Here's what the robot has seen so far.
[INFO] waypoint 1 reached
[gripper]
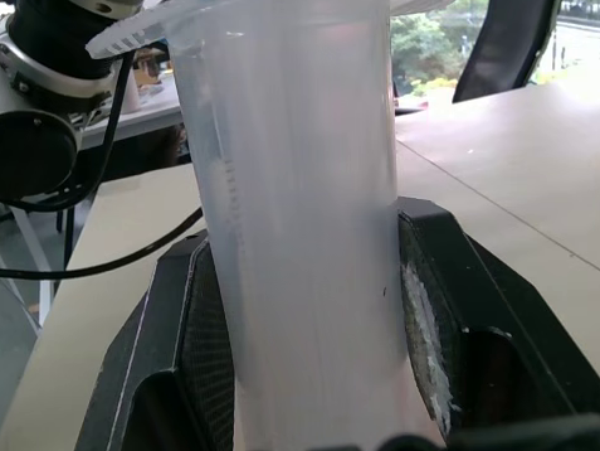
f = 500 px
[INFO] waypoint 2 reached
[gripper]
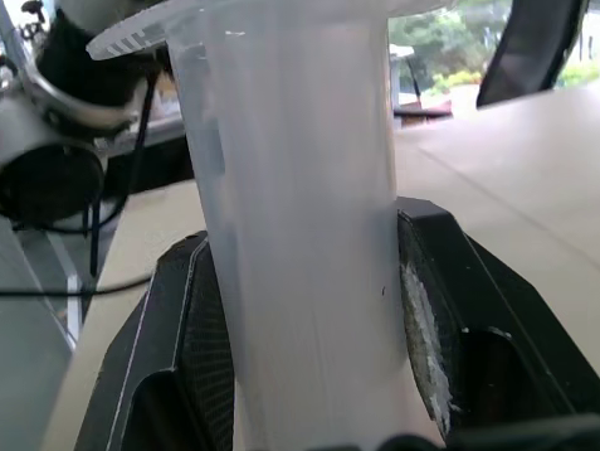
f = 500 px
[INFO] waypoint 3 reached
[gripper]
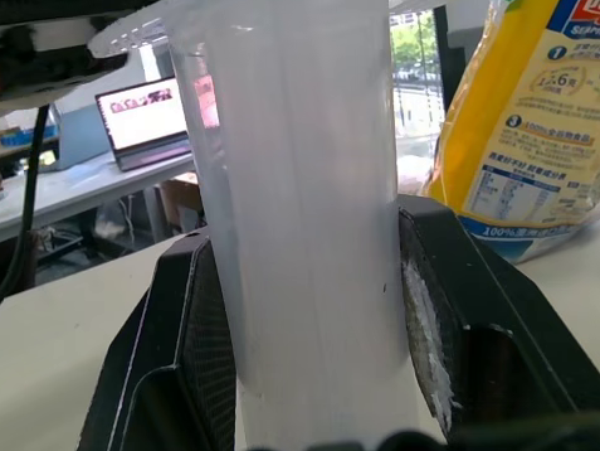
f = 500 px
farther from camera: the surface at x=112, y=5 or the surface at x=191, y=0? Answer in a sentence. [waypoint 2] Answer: That's the surface at x=112, y=5.
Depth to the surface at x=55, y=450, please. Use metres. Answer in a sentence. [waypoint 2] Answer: The camera is 0.310 metres from the surface at x=55, y=450.
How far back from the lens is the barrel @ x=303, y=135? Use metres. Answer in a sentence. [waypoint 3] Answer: I'd say 0.072 metres.
